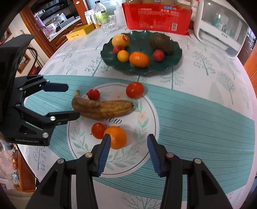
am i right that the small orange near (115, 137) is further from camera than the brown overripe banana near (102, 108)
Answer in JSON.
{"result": false}

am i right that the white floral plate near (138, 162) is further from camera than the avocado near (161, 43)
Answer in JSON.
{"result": false}

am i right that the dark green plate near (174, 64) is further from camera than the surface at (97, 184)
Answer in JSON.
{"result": true}

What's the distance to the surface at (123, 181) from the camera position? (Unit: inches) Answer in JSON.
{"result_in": 5.7}

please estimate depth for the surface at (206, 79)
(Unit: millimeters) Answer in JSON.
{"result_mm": 199}

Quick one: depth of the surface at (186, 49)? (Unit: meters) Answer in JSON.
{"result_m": 0.253}

